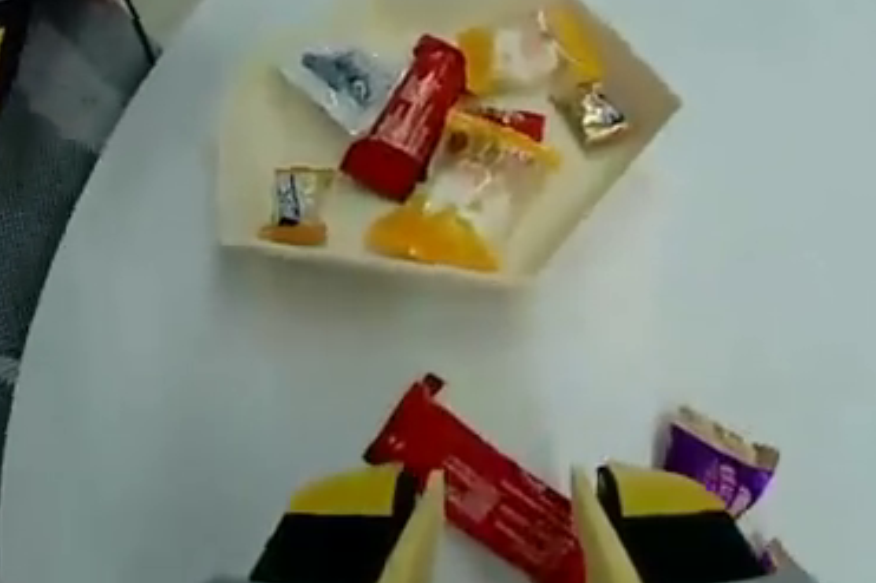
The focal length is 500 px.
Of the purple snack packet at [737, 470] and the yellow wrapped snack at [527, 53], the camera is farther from the yellow wrapped snack.
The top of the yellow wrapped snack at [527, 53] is 3.2 cm above the tabletop.
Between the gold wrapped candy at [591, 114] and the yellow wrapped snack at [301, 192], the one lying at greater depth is the gold wrapped candy.
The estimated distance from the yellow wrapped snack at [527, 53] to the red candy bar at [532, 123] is 4.3 cm.
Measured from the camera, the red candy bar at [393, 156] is 20.1 cm away.
